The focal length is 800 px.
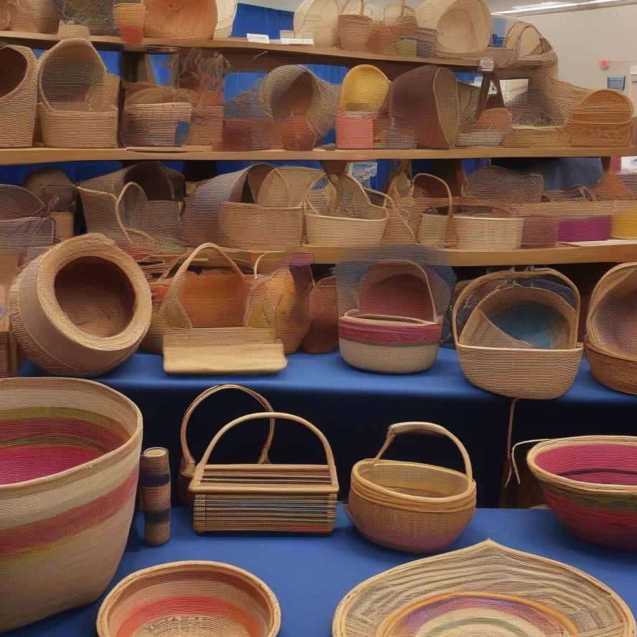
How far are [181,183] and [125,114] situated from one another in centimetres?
72

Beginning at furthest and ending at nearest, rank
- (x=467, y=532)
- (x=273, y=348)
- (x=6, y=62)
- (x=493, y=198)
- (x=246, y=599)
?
(x=493, y=198), (x=6, y=62), (x=273, y=348), (x=467, y=532), (x=246, y=599)

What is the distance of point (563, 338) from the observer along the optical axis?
2.57 metres

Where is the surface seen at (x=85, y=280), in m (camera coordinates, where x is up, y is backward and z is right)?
(0.12, -2.44, -0.72)

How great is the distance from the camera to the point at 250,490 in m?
1.97

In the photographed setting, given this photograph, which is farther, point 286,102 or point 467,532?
point 286,102

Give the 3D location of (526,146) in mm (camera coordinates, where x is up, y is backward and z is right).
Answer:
(817, -3804, 988)

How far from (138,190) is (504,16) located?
807 cm

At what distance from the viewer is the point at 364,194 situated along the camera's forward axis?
10.5 feet

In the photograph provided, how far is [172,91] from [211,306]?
3.82 ft

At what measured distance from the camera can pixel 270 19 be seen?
7623 mm

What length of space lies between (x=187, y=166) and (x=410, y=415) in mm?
2217

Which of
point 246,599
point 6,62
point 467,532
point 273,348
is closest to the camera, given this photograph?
point 246,599

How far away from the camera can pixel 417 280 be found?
2.77 metres

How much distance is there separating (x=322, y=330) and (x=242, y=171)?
79 cm

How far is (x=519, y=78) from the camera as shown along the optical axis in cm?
424

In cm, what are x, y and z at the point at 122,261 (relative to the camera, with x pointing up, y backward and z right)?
(17, -236, -58)

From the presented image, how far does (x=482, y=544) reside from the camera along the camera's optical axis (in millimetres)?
1891

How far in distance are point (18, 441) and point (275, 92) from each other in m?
2.30

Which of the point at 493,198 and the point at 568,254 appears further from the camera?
the point at 493,198

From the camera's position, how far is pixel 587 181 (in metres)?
4.44

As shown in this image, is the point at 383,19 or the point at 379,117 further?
the point at 383,19

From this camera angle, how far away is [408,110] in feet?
12.0
